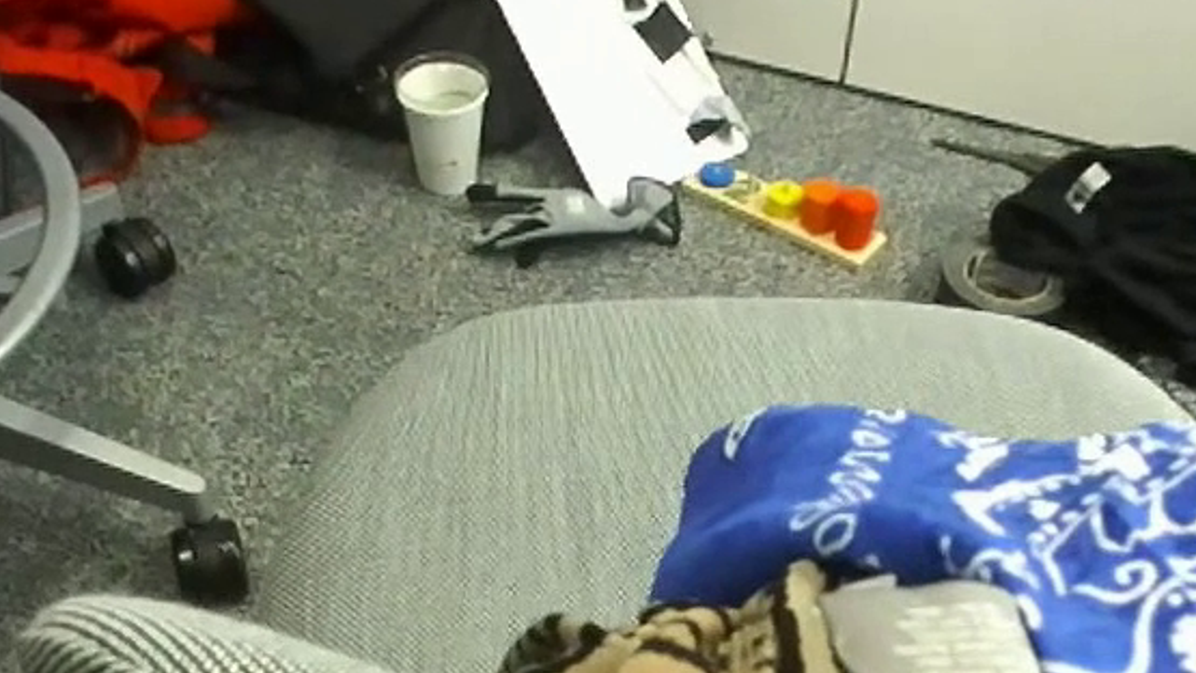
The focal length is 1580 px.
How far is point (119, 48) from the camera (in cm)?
166.6
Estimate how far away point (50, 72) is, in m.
1.627
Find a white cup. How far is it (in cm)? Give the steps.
Pixel: (436, 83)
Opposite edges: (441, 55), (441, 193)
Size in the image = 193 − 55 = 138 px
Real size ≈ 14.4 cm
Depth = focal length × real size / size in the image = 1580 × 14.4 / 138 = 164.9 cm
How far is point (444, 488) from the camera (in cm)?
70.4
